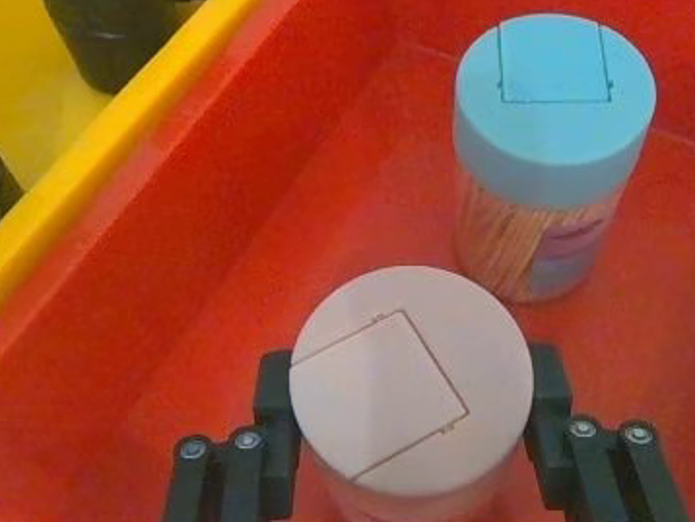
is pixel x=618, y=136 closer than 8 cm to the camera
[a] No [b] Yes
[a] No
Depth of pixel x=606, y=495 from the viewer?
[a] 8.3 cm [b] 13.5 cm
[b] 13.5 cm
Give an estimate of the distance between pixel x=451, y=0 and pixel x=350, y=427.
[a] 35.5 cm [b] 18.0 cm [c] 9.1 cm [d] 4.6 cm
[b] 18.0 cm
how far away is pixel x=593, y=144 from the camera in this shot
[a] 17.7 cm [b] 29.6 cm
[a] 17.7 cm
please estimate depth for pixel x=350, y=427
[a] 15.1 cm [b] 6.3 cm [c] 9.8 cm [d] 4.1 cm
[a] 15.1 cm
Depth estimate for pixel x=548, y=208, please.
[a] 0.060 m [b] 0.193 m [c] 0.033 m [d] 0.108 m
[b] 0.193 m
